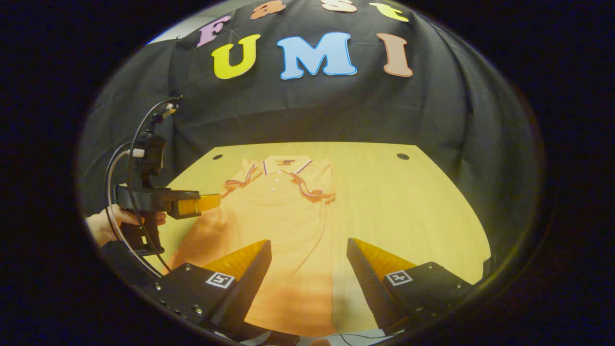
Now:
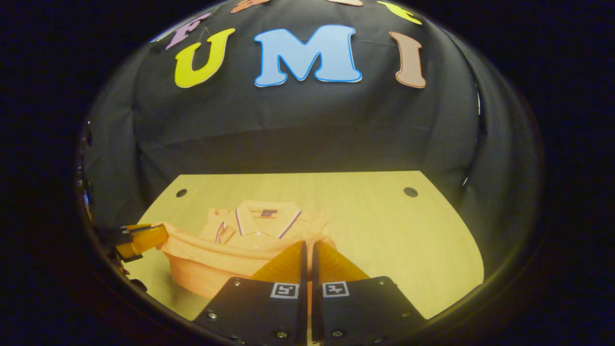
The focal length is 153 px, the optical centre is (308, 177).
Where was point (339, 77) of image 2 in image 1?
[341, 71]
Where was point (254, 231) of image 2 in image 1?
[276, 171]
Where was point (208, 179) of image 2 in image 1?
[240, 147]
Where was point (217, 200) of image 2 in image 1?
[249, 158]
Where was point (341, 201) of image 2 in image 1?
[343, 157]
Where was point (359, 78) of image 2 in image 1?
[355, 71]
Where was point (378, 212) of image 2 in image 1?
[371, 165]
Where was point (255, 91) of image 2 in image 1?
[281, 82]
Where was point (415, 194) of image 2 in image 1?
[406, 158]
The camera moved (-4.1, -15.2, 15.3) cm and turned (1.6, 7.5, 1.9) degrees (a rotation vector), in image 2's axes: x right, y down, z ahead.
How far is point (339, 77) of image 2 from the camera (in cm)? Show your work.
Match in image 1: (341, 71)
Lens distortion: too large to triangulate
Depth by eye ≈ 38.7 cm
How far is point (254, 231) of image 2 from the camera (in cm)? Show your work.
Match in image 1: (276, 171)
Lens distortion: too large to triangulate
Depth by eye ≈ 33.2 cm
